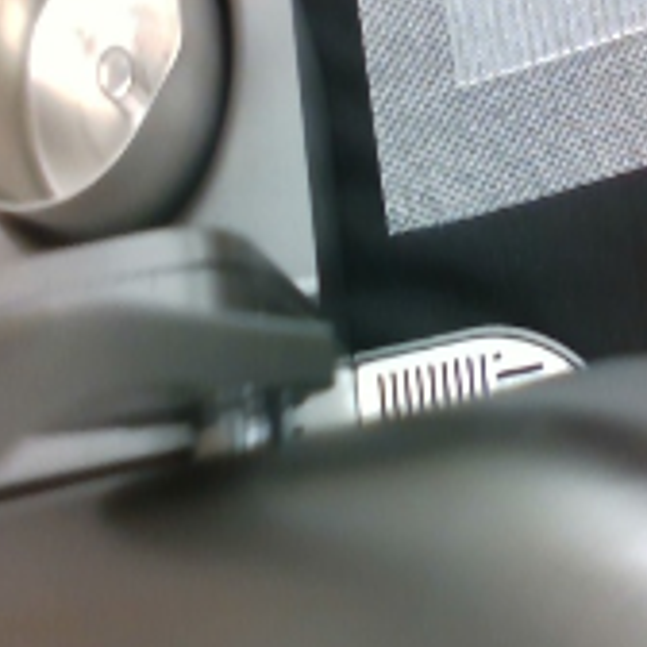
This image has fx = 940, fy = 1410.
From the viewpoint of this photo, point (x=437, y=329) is 44 centimetres away.
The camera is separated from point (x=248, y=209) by 32 centimetres.
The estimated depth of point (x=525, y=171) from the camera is 44 centimetres.
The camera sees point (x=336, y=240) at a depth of 42 centimetres.
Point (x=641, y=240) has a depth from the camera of 43 centimetres.
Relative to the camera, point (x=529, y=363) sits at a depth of 41 centimetres.
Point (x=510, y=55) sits 45 centimetres from the camera.
